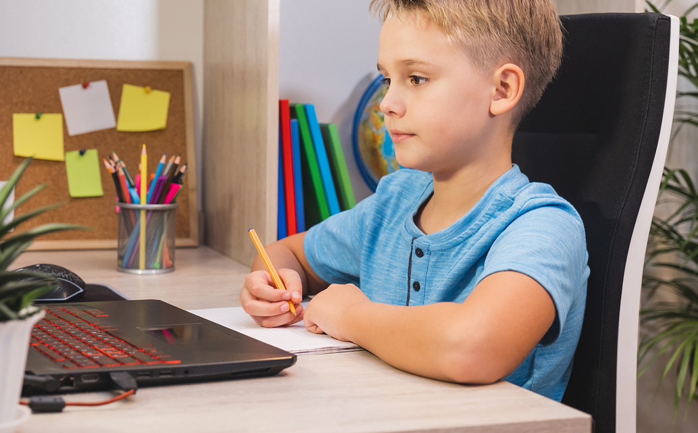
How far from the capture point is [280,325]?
2.67 feet

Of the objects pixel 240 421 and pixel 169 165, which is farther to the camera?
pixel 169 165

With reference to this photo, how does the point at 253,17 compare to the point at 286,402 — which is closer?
the point at 286,402

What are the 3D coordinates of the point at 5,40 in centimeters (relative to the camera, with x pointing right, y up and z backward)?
(-69, 35, -142)

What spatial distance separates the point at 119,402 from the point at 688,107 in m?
1.62

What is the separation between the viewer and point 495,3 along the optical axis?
0.86m

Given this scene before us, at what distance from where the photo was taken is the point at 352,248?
3.39ft

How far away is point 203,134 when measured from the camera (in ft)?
5.26

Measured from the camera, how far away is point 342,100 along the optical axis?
61.7 inches

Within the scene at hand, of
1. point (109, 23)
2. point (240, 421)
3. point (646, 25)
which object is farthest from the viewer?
point (109, 23)

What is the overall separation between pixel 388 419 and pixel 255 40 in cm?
90

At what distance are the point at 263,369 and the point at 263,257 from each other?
11.7 inches

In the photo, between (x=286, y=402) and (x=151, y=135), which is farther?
(x=151, y=135)

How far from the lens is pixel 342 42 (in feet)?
5.09

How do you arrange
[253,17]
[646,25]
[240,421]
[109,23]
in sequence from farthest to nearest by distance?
[109,23] → [253,17] → [646,25] → [240,421]

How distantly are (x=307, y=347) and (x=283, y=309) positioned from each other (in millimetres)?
115

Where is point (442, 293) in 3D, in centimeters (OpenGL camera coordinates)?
(11, -9, -84)

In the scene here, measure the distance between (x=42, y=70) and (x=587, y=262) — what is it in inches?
44.6

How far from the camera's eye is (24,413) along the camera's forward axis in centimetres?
44

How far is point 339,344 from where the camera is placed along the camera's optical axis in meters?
0.71

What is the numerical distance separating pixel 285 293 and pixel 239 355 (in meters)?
0.20

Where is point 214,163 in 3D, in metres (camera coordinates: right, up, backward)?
(-0.29, 0.11, -1.52)

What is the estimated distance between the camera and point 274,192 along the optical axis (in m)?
1.22
